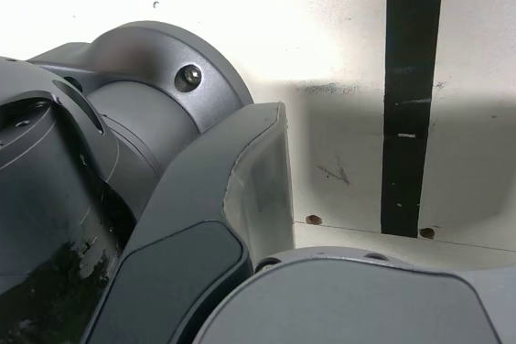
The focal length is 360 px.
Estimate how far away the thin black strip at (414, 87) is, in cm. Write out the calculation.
Physical size: about 2.0 cm
Edge pixels: (384, 85), (432, 89)
Size in the image = sqrt((432 - 384)^2 + (89 - 85)^2) = 48 px
Distance from the camera = focal length * physical size / size in the image = 360 * 2.0 / 48 = 15.0 cm
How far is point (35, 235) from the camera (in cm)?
10.1
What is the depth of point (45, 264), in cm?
10.5
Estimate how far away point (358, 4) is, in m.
0.14
